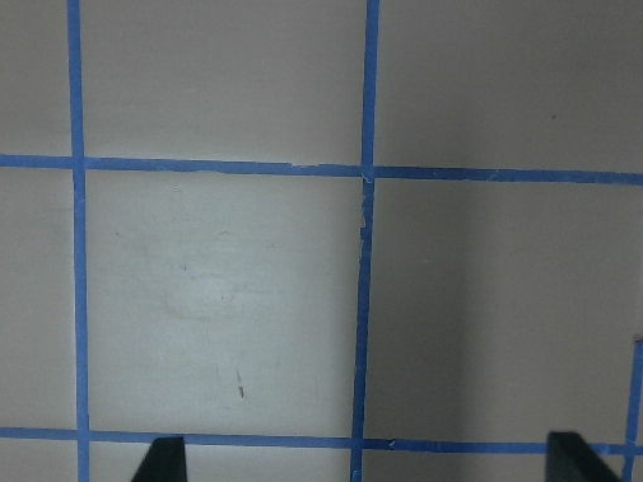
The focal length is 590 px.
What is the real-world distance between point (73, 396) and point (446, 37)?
1.436 ft

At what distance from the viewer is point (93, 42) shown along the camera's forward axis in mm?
472

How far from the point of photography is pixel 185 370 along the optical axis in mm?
512

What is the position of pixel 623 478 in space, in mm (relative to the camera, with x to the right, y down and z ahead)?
(269, 212, 529)

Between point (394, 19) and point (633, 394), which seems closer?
point (394, 19)

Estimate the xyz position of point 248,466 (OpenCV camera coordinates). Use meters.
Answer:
(-0.064, 0.200, 0.524)

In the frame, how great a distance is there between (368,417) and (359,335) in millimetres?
75

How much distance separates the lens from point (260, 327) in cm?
50.7

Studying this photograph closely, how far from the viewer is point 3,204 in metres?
0.49

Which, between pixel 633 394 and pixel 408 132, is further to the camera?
pixel 633 394

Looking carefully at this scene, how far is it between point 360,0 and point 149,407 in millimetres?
386

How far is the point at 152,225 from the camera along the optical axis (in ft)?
1.62

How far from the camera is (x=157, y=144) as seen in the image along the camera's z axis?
0.48m

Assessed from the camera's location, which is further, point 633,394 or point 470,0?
point 633,394

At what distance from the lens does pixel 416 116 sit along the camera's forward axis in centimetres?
48.3

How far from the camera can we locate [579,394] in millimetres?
518

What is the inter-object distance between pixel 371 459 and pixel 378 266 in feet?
0.57

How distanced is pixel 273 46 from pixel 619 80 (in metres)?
0.28

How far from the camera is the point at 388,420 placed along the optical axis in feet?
1.71

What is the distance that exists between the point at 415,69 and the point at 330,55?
0.07 meters

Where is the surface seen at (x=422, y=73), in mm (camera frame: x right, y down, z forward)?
(81, -136, 478)
